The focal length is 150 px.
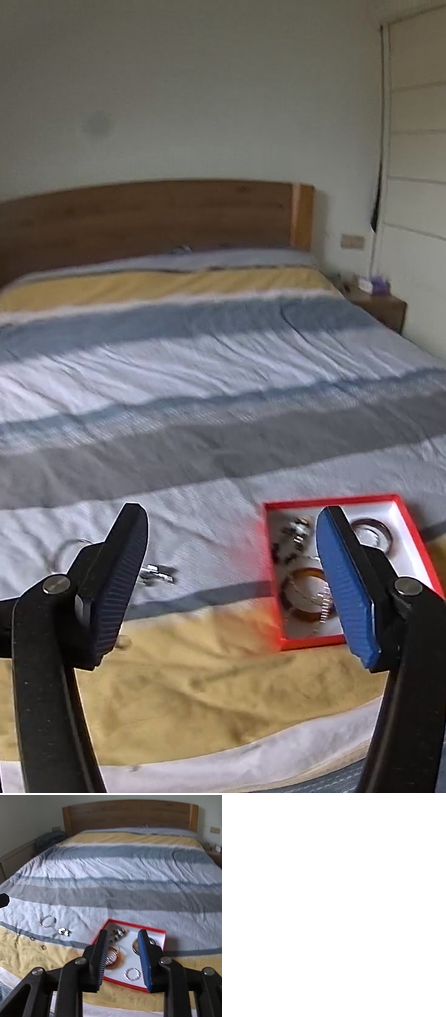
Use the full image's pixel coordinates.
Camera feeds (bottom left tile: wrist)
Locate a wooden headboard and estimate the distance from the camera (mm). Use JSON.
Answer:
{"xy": [130, 813], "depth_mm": 1534}

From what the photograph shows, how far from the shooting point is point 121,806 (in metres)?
1.502

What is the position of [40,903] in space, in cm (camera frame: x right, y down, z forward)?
(-35.0, -0.8, 65.9)

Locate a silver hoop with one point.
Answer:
(48, 920)

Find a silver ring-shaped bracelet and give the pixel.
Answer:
(131, 973)

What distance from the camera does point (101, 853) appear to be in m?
1.139

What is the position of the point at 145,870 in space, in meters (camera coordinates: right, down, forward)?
(0.207, -0.213, 0.837)

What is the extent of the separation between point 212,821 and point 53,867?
6.644 ft

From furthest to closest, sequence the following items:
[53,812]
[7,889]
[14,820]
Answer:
[53,812], [14,820], [7,889]

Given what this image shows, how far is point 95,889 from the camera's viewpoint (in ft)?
2.326

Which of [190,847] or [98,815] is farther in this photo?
[98,815]

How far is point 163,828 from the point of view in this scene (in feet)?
4.671

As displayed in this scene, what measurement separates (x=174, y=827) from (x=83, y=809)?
4.043 feet

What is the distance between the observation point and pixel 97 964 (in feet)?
0.258

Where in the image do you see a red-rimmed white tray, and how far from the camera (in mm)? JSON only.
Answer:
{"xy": [160, 930], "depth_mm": 436}

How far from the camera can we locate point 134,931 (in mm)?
484

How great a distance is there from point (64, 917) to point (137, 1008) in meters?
0.427

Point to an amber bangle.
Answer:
(117, 959)

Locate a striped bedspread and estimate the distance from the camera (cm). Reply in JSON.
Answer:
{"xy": [137, 883], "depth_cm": 72.8}

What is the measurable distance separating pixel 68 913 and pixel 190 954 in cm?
47.8

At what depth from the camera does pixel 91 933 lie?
1.614 feet

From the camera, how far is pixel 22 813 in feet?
4.494

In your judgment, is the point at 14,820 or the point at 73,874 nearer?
the point at 73,874
